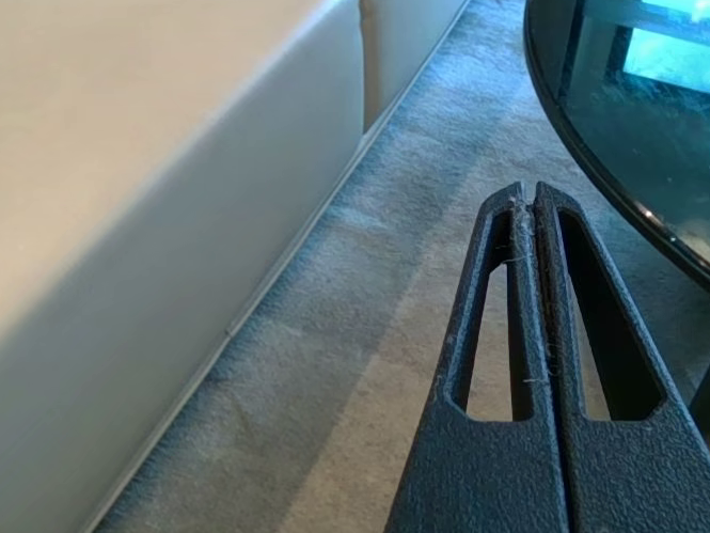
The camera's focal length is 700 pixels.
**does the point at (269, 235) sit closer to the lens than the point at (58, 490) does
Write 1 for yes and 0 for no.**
0

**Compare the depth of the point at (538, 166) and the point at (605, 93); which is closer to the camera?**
Pretty sure it's the point at (605, 93).

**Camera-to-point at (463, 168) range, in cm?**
Approximately 118.0 centimetres.

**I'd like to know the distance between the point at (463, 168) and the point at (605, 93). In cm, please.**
I'd say 57.3 centimetres.

